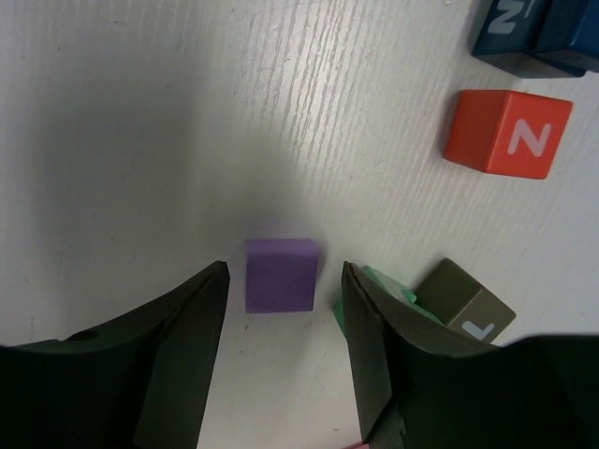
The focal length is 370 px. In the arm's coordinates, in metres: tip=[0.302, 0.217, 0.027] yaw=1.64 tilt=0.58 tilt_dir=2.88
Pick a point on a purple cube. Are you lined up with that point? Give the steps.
Purple cube: pixel (280, 273)
Spot straight below the gripper: (283, 268)
Error right in the picture ≈ -0.001 m
Error up in the picture ≈ -0.002 m
Picture right, in the arm's axes = (cos(yaw), sin(yaw)) = (cos(1.64), sin(1.64)) = (-0.069, 0.998)
Picture up, in the arm's axes = (-sin(yaw), cos(yaw)) = (-0.998, -0.069)
Move = error right · picture right + error up · picture up = -0.001 · (-0.069, 0.998) + (-0.002) · (-0.998, -0.069) = (0.002, -0.001) m
Goal = tip + move = (0.302, 0.217) + (0.002, -0.001) = (0.304, 0.216) m
Length of the move = √(0.002² + (-0.001)²) = 0.002 m
Lined up (within 0.02 m)? 0.002 < 0.02, so yes
